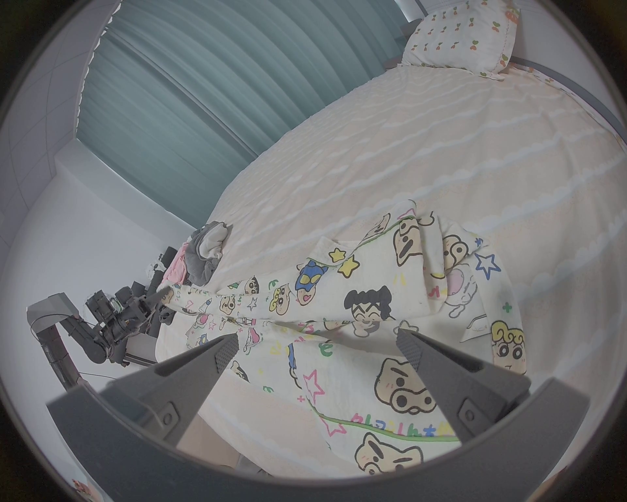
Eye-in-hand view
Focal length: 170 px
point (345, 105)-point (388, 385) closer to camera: point (388, 385)
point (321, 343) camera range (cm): 13.7
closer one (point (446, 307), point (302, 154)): point (446, 307)
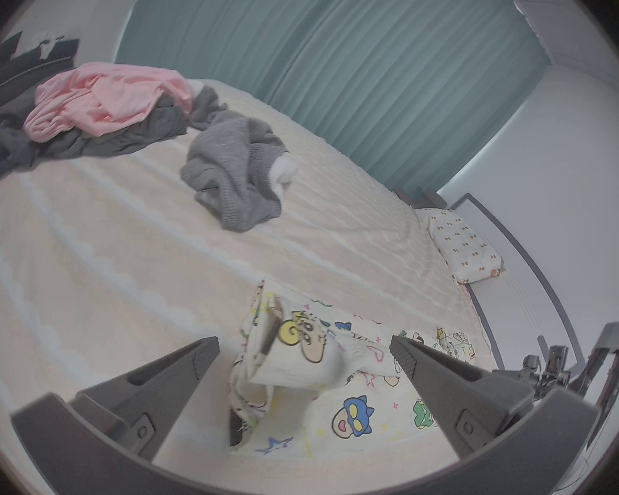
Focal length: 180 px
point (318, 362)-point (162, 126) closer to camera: point (318, 362)
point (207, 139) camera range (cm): 19.2
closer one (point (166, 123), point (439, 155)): point (166, 123)
